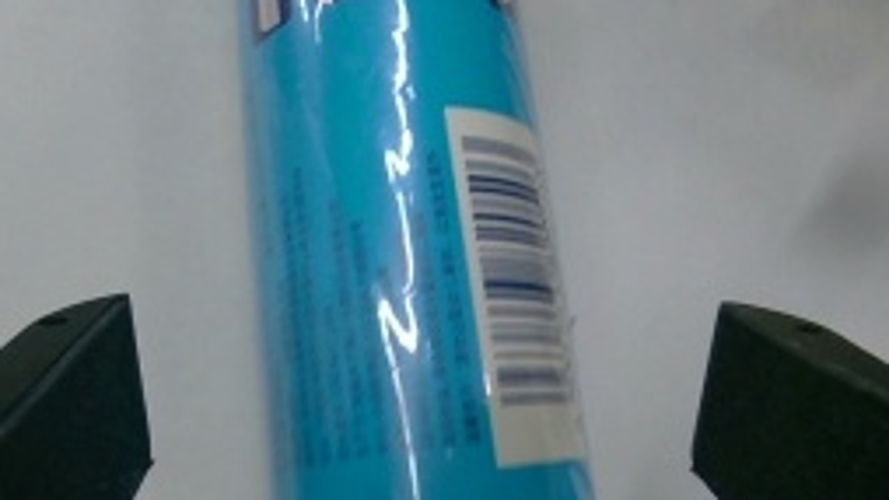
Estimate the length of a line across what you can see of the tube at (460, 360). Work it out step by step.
Real size ≈ 5.2 cm
Edges: (269, 381), (572, 349)
Size in the image = √((572 − 269)² + (381 − 349)²) = 305 px
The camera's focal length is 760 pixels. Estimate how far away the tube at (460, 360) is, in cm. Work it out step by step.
Distance from the camera = focal length × real size / size in the image = 760 × 5.2 / 305 = 13.0 cm
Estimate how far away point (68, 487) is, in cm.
8.2
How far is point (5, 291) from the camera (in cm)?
17.9
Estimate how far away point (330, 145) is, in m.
0.130
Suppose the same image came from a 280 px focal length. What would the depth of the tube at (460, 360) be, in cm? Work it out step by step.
Distance from the camera = focal length × real size / size in the image = 280 × 5.2 / 305 = 4.8 cm
